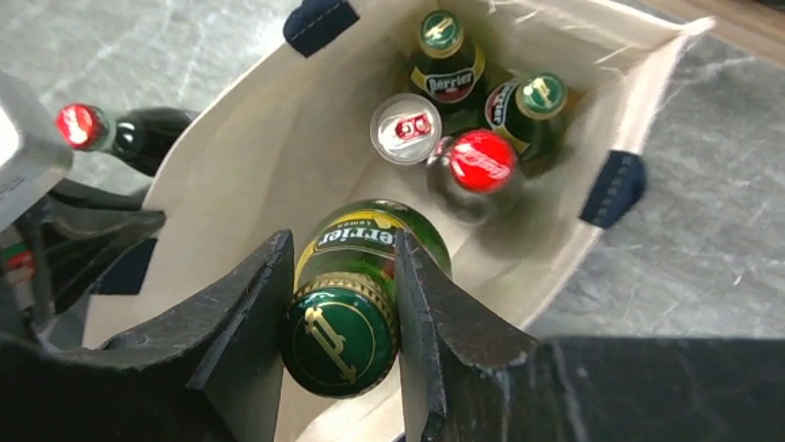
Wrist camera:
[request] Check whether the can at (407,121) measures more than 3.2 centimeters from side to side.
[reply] Yes.
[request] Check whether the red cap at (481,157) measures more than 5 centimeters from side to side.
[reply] No.
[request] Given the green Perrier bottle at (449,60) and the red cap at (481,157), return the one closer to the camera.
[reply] The red cap.
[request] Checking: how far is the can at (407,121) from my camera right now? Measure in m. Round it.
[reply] 0.39 meters.
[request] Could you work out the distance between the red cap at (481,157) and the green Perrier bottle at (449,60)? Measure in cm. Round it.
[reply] 16 centimeters.
